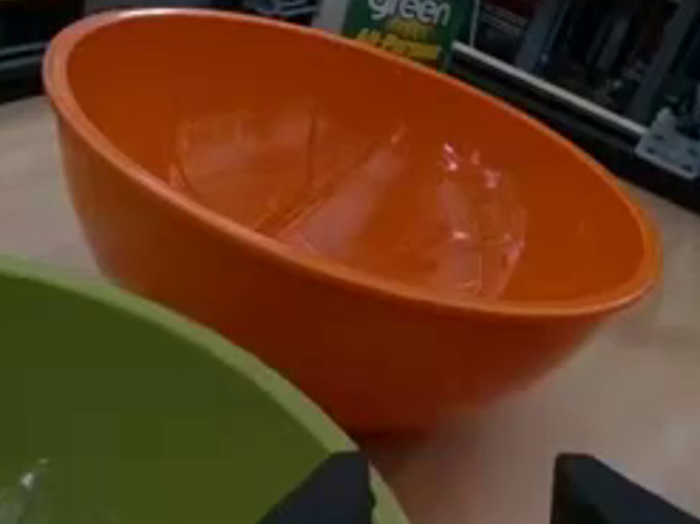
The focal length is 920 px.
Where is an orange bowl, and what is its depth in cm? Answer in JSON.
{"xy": [318, 194], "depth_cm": 41.8}
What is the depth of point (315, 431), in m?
0.204
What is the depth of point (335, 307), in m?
0.251
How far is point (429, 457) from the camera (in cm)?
34.6
